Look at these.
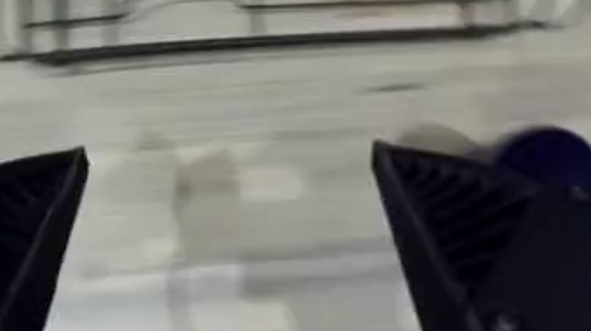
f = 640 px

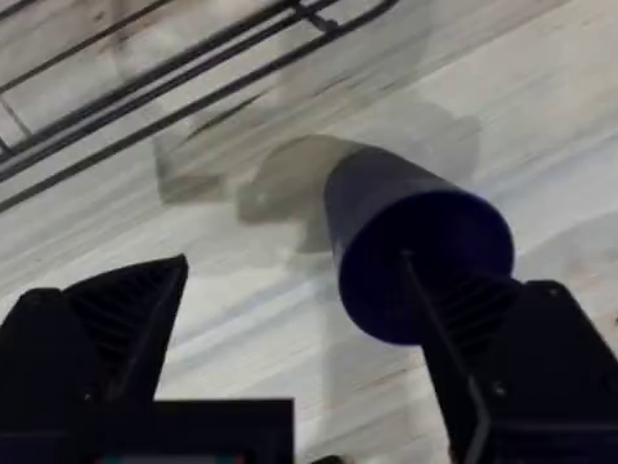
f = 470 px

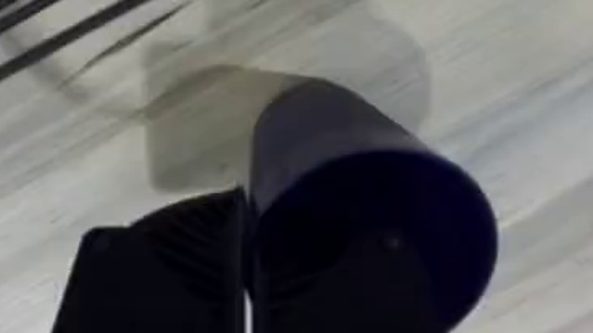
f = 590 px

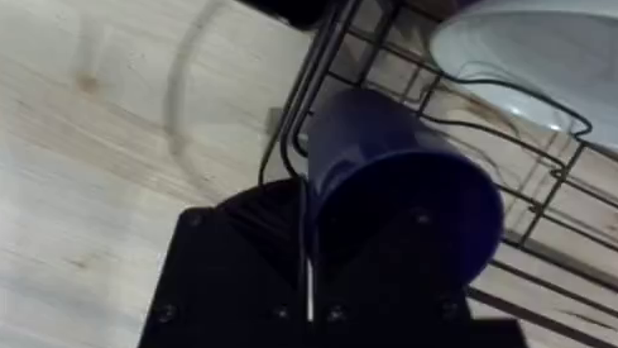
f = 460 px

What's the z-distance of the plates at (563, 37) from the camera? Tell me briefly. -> Roughly 21.3 cm.
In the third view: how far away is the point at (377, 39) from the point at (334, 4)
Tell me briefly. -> 2.6 cm
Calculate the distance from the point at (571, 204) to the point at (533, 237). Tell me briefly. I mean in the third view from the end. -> About 3.2 cm apart.
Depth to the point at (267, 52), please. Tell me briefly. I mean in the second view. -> Roughly 25.2 cm from the viewpoint.
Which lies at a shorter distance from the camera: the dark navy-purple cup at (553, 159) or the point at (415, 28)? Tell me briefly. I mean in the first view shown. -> Should be the dark navy-purple cup at (553, 159).
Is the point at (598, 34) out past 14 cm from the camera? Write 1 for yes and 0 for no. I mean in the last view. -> 1
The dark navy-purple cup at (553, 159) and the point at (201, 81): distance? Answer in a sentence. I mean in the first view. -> My estimate is 24.5 cm.
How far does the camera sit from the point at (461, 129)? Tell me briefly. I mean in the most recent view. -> 31.2 cm, roughly.
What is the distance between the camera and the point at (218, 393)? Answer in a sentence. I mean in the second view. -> It's about 34.6 cm away.
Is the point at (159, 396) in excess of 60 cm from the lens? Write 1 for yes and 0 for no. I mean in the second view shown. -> 0
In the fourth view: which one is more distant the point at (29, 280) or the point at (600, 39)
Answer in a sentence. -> The point at (29, 280) is deeper.
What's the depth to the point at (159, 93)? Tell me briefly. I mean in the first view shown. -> Around 47.3 cm.
